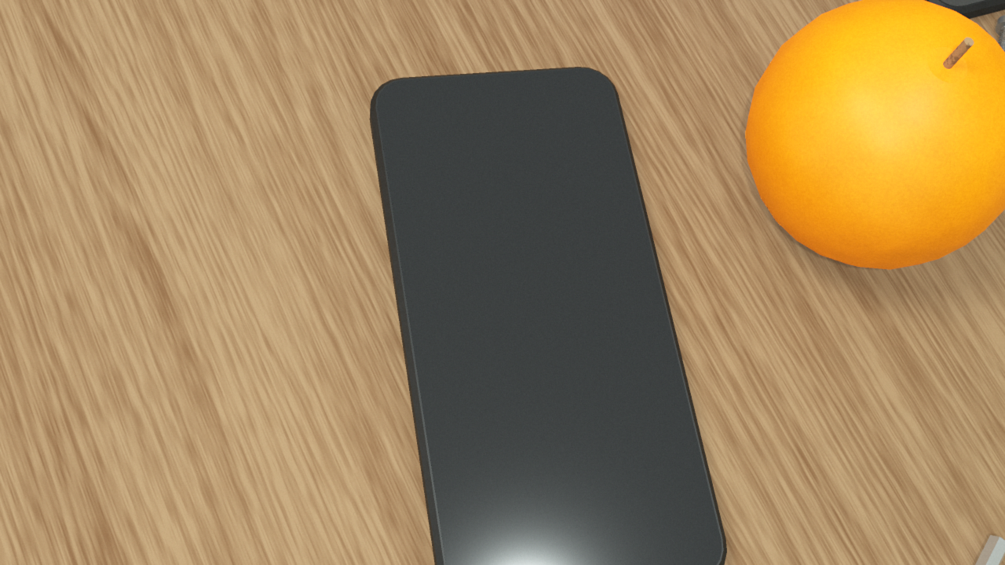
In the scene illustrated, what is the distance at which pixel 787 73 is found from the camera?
0.297 m

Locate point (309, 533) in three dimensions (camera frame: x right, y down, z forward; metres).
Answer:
(-0.049, 0.063, 0.280)

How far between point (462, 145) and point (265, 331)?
0.254ft

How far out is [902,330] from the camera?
0.330 m

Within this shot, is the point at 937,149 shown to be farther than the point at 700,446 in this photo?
No

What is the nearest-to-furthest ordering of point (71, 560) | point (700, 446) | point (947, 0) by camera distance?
point (71, 560) → point (700, 446) → point (947, 0)

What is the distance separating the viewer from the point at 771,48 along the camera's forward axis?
36.3cm

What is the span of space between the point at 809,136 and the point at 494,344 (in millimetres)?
99

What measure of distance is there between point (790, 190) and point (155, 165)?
17.6 cm

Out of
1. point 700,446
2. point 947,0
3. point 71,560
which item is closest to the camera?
point 71,560

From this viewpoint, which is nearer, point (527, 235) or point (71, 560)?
point (71, 560)

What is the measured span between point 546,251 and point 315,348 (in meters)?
0.069

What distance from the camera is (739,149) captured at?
346mm

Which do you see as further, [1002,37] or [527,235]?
[1002,37]

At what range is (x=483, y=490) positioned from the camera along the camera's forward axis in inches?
11.15

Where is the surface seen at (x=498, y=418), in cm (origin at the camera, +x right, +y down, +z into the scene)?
(-0.1, 3.6, 29.1)

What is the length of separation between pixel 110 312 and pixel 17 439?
4.0cm

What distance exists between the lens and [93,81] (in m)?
0.320

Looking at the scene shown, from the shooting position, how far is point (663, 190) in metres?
0.336

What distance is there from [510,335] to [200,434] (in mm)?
85

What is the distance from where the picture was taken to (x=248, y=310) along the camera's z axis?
30.1 centimetres

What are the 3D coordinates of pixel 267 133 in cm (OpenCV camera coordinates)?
(-6.8, -4.3, 32.2)

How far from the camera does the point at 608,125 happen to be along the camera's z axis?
332mm
